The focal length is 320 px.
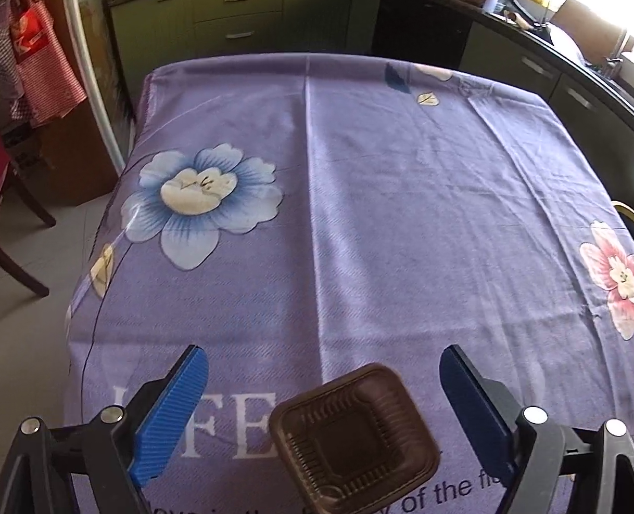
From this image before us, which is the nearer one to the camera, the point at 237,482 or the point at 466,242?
the point at 237,482

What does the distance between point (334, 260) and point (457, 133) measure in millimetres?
246

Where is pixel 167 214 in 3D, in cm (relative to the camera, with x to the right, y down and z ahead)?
(-11.9, -3.4, 23.5)

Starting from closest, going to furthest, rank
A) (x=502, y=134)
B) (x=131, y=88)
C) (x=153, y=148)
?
(x=153, y=148), (x=502, y=134), (x=131, y=88)

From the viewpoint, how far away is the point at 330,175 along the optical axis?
0.271 m

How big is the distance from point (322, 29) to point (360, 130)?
1.621 meters

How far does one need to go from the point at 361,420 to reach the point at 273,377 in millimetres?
56

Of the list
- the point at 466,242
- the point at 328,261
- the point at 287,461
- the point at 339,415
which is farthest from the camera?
the point at 466,242

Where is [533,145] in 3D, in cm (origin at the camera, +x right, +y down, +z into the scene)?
(30.2, -15.8, 35.4)

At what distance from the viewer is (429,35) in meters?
1.036

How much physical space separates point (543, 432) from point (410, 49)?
5.004 feet

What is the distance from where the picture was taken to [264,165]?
0.274m

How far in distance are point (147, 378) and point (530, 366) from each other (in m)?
0.255

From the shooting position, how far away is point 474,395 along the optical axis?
80 millimetres

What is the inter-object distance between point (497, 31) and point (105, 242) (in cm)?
119.6

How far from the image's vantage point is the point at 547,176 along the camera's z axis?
0.316m

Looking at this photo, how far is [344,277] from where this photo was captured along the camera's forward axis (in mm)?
214

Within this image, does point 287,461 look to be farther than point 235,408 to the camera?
No

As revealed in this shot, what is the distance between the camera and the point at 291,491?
0.136 meters

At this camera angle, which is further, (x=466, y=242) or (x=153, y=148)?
(x=153, y=148)

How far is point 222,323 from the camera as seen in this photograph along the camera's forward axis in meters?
0.190

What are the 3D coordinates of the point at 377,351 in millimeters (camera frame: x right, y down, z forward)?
(36, 57, 186)

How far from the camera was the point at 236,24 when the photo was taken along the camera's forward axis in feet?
4.208
